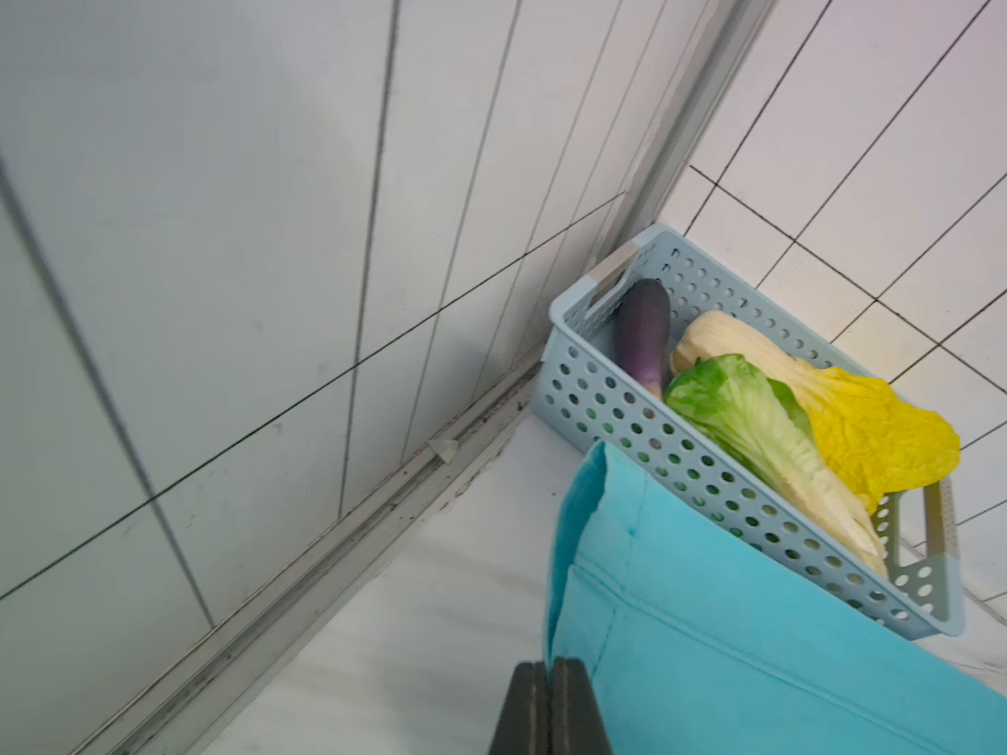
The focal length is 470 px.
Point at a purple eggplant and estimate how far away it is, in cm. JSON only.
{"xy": [642, 336], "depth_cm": 37.5}
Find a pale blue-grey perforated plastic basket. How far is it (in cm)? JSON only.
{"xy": [646, 444], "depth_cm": 30.1}
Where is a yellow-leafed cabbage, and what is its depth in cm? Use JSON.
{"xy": [876, 429], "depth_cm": 33.0}
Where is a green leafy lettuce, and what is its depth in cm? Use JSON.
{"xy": [746, 421], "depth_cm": 29.6}
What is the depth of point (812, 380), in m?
0.358
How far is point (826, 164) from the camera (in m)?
0.360
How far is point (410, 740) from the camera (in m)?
0.211
